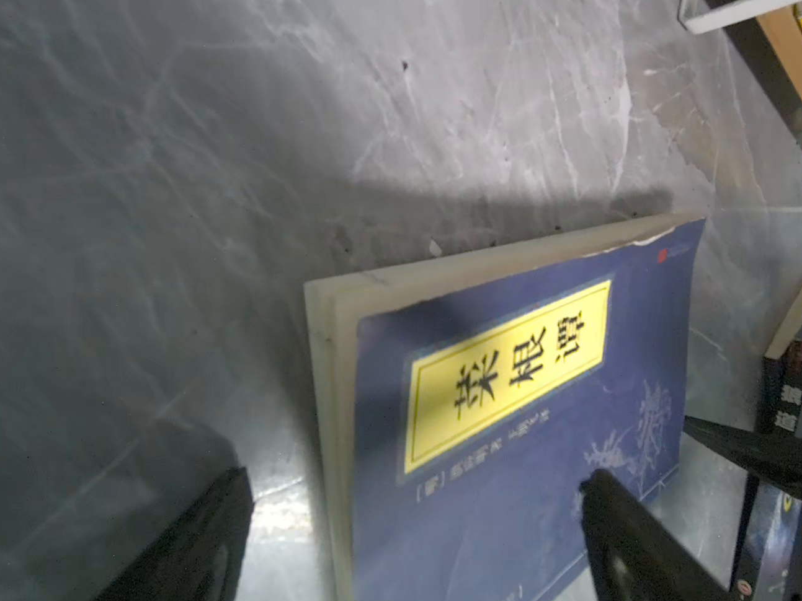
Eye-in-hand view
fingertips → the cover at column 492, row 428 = 0.038 metres
